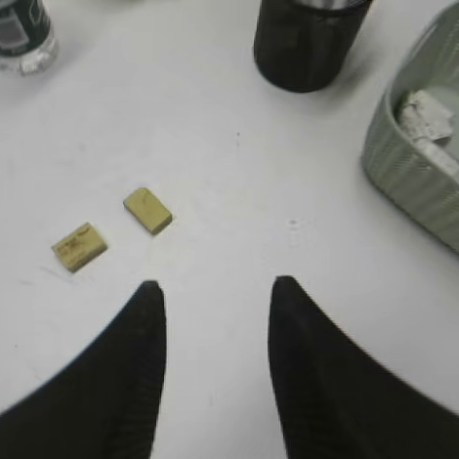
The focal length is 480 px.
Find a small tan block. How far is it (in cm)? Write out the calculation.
Position in the image: (82, 244)
Edges: (60, 261), (99, 234)
Span in pixels = sqrt((99 - 60)**2 + (261 - 234)**2) = 47 px
Real span ~ 3.2 cm
Distance from the camera = focal length * real span / span in pixels = 480 * 3.2 / 47 = 32.7 cm
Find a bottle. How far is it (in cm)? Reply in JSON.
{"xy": [13, 29], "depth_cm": 34.8}
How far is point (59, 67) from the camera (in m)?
0.398
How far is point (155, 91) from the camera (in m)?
0.395
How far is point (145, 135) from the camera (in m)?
0.382
